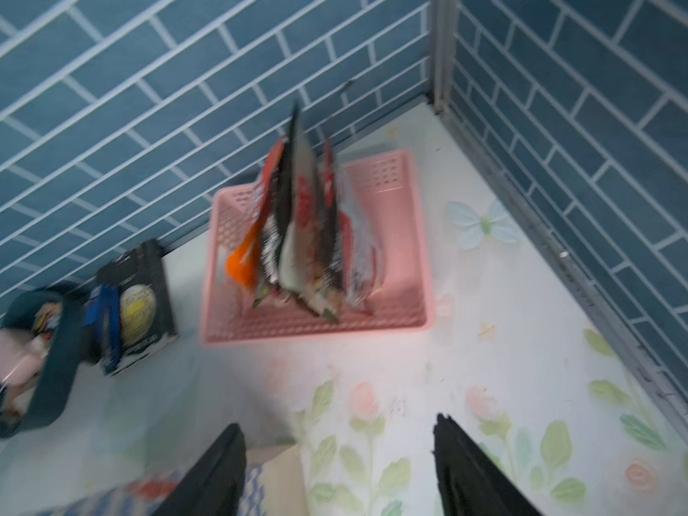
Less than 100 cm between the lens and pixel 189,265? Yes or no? Yes
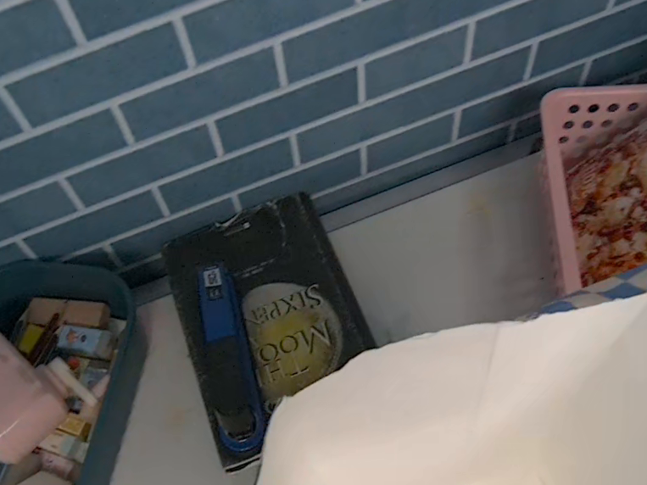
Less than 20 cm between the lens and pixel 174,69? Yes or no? No
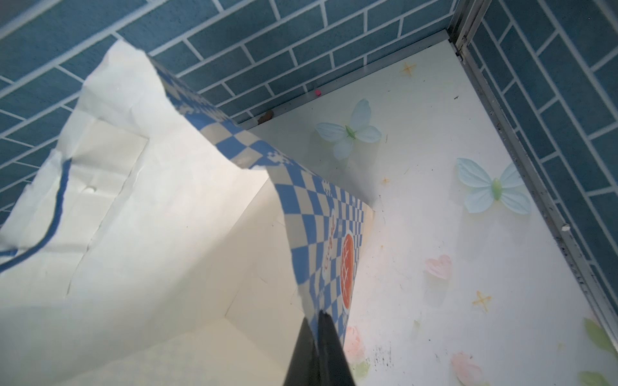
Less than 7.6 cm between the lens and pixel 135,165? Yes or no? No
